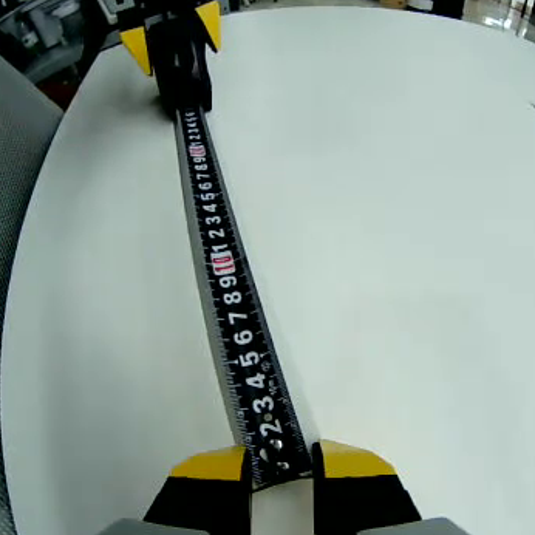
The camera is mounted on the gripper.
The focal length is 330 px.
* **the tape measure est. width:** 0.027 m
